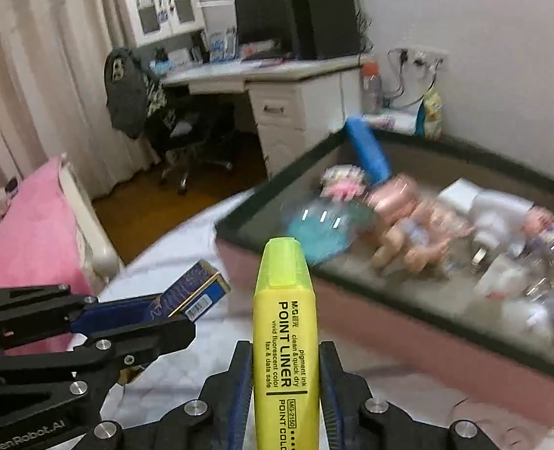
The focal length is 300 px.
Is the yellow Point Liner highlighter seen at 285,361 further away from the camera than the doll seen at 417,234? no
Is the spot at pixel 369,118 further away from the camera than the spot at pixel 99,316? yes
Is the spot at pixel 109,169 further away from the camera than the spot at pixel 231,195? yes
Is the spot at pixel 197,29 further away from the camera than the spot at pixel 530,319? yes
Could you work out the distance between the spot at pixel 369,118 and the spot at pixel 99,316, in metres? roughly 1.35 m
